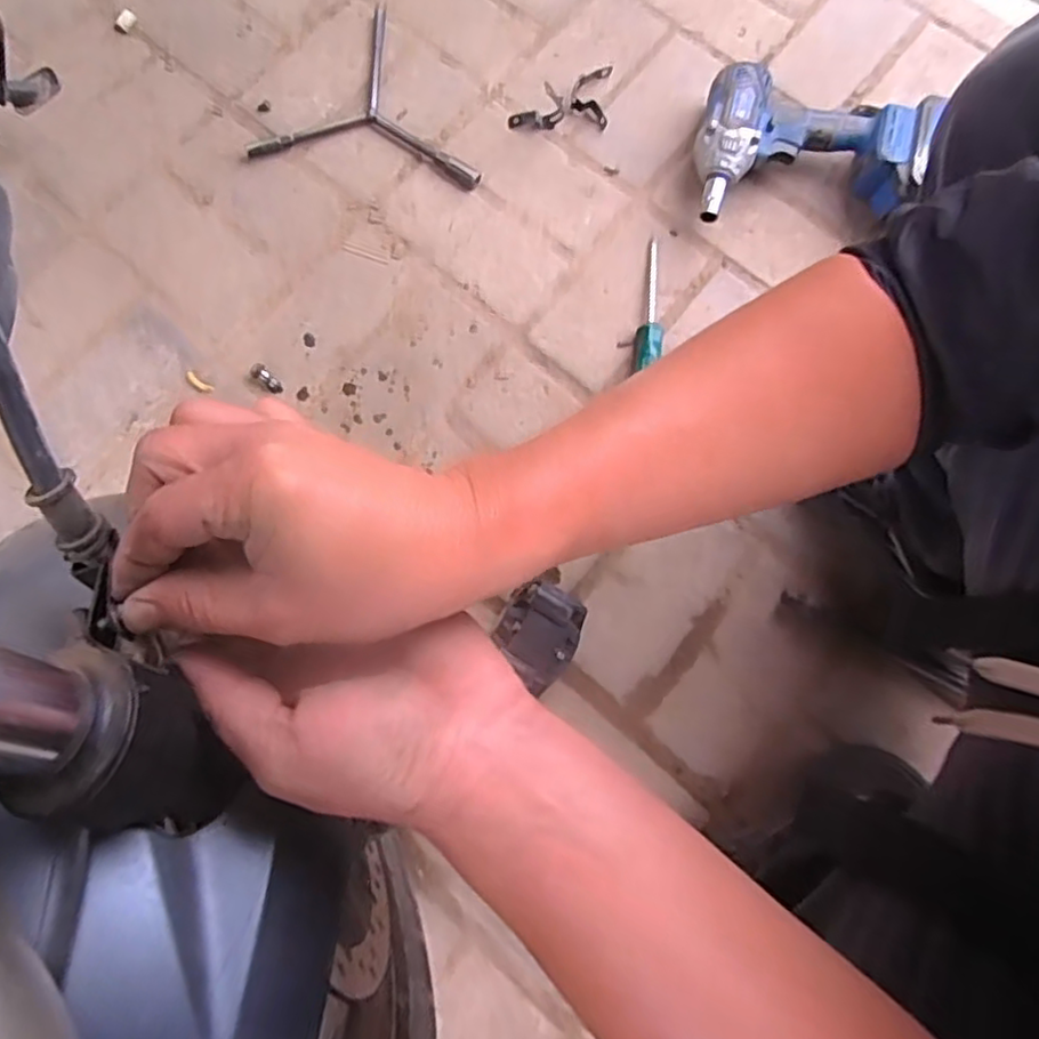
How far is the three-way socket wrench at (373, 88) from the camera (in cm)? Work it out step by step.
Edge pixels: (245, 157), (458, 159)
True size across the line of sight ~ 22.5 cm
Size in pixels = sqrt((458 - 245)**2 + (159 - 157)**2) = 213 px
Focal length ~ 740 px
Depth = focal length * true size / size in pixels = 740 * 22.5 / 213 = 78.2 cm
